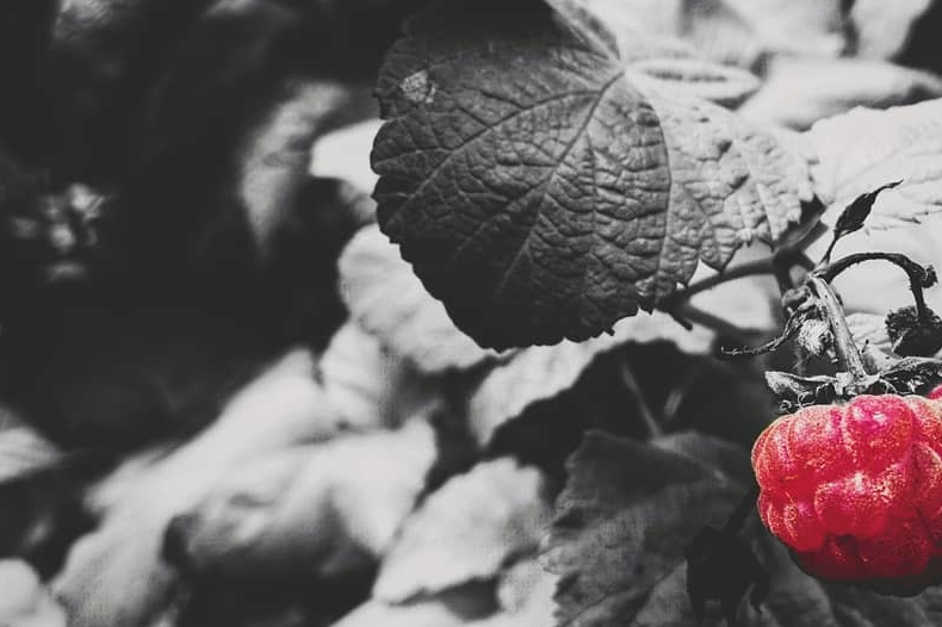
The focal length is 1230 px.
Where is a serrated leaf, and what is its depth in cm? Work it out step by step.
Location: (557, 173)
Opposite edges: (379, 95), (773, 238)
Apparent span = sqrt((773 - 379)^2 + (238 - 95)^2) = 419 px
True span: about 3.5 cm
Depth = focal length * true span / apparent span = 1230 * 3.5 / 419 = 10.3 cm
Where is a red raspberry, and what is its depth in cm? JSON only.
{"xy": [885, 485], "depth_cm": 8.3}
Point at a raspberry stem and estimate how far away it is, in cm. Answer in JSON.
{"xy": [898, 261], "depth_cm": 9.3}
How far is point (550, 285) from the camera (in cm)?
9.8
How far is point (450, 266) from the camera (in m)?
0.098
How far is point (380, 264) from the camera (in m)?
0.152
